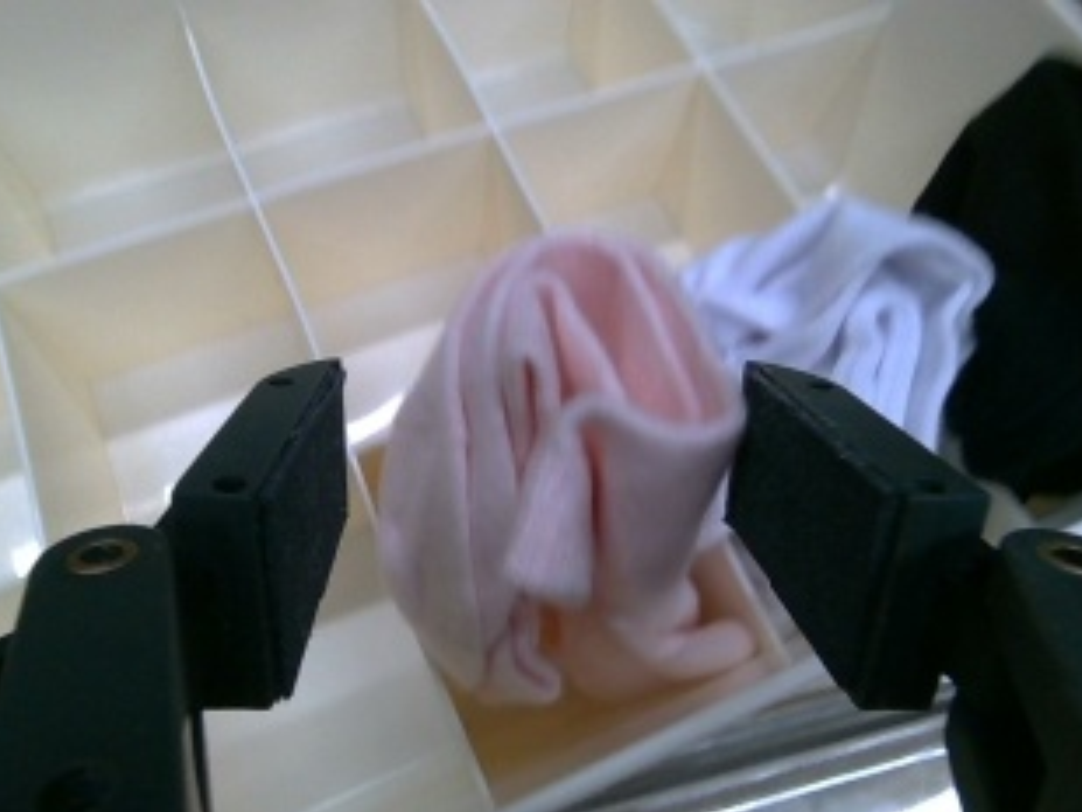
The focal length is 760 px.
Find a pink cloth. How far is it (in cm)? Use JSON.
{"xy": [491, 453], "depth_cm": 10.0}
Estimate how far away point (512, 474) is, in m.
0.10
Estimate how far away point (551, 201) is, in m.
0.21
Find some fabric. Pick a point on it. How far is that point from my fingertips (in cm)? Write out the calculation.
Where the fingertips would meet: pixel (558, 463), depth ≈ 11.2 cm
Fabric: pixel (838, 295), depth ≈ 13.5 cm
Ahead = object depth − fingertip depth = 13.5 − 11.2 = 2.3 cm
Right of the fingertips ≈ 5.2 cm
Down from the fingertips ≈ -2.9 cm
Total distance = √(ahead² + right² + down²) = √(2.3² + 5.2² + (-2.9)²) = 6.4 cm
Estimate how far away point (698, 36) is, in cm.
25.3
